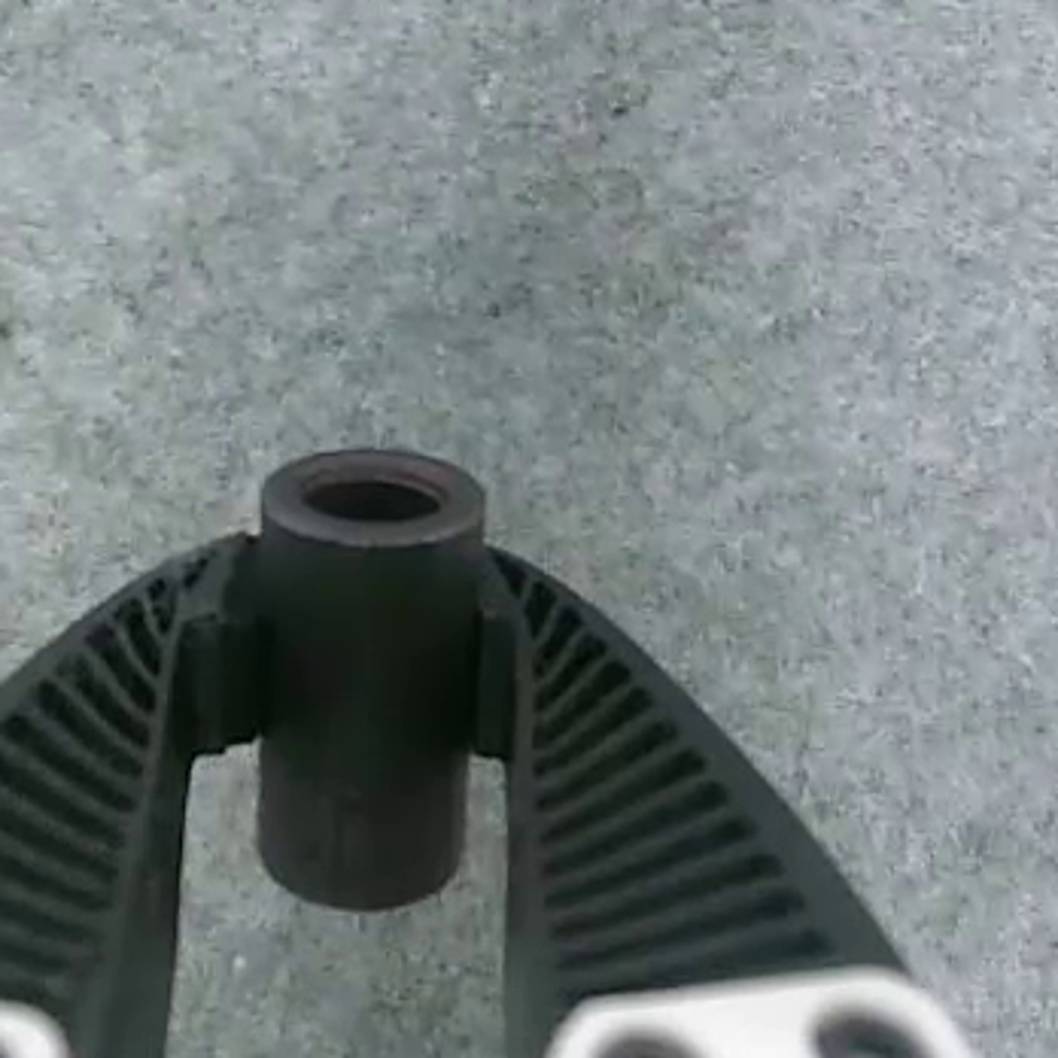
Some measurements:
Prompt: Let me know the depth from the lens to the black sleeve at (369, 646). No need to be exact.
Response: About 12 cm.

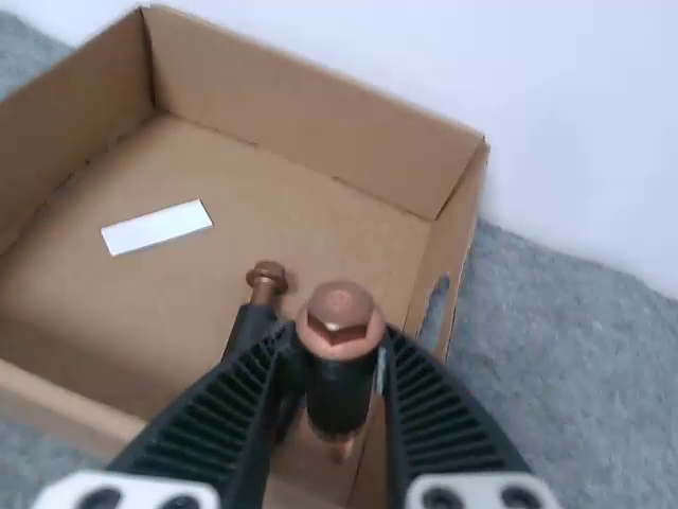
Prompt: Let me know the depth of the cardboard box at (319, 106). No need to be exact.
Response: About 25 cm.

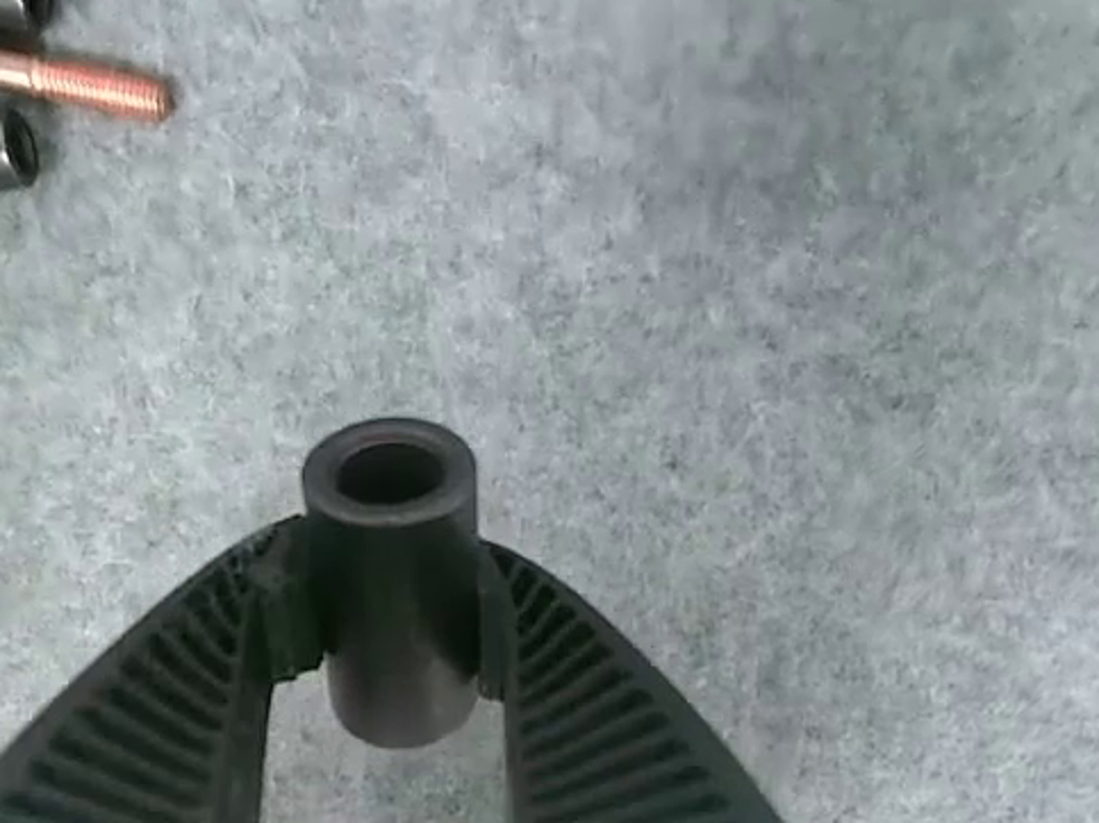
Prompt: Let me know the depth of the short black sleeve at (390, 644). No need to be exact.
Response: About 12 cm.

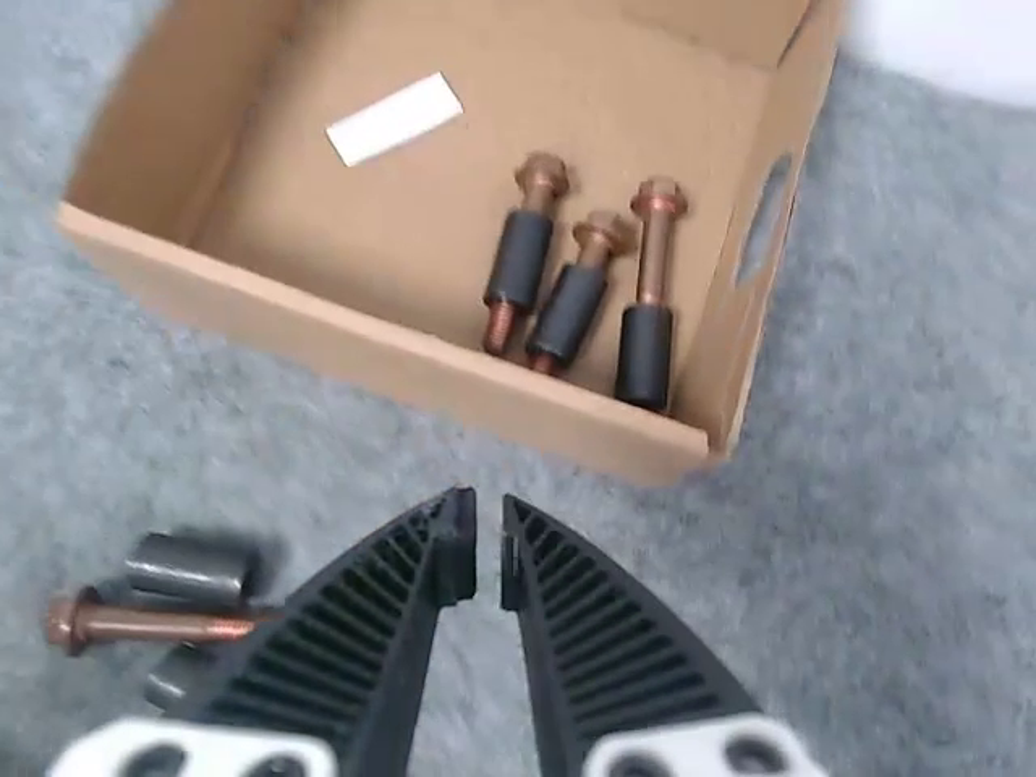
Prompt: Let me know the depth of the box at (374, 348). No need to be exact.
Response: About 20 cm.

